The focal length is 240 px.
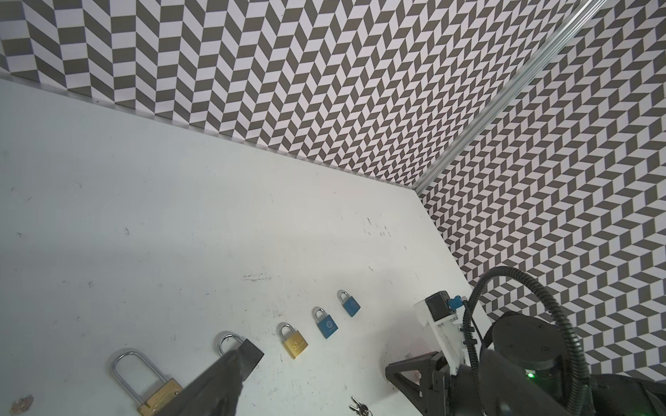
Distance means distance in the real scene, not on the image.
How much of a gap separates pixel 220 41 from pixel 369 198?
0.422m

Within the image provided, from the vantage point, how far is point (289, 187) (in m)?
0.509

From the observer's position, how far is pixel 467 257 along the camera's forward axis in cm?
72.2

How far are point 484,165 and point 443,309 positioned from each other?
1.918 feet

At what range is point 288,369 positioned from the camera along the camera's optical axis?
293 mm

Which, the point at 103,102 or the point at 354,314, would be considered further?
the point at 103,102

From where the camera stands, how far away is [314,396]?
11.32 inches

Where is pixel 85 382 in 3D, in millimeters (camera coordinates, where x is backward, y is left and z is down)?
(-219, 212, 141)

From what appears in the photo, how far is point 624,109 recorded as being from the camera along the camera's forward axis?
47.6 cm

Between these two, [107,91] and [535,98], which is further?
[535,98]

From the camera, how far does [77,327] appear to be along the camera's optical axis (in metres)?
0.240

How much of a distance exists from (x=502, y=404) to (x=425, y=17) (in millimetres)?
591

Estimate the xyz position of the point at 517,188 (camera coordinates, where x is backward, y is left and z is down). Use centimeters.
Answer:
(-62.8, -52.2, -5.2)

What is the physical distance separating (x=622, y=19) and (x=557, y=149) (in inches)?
10.65

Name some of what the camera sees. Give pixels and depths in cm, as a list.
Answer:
- long-shackled brass padlock (136, 373): 23.5 cm

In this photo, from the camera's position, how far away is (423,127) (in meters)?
0.687

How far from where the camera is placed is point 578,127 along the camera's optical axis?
537mm
